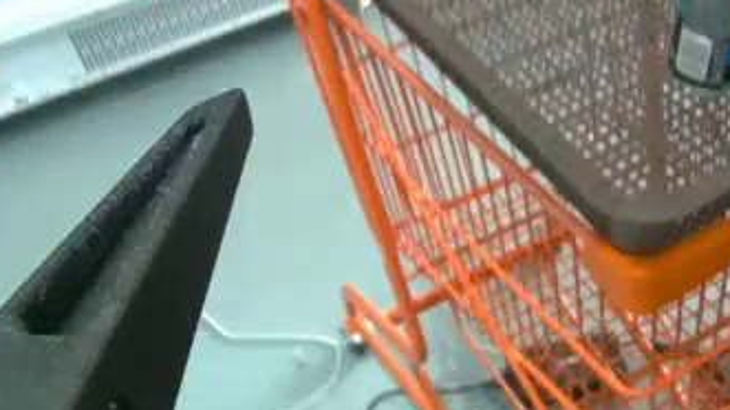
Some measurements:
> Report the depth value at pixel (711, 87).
48.2 cm
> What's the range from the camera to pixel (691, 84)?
48.8 cm
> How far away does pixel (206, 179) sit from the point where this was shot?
10.8 cm
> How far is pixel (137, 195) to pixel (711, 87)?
47.4 cm
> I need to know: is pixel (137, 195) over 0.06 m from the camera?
Yes
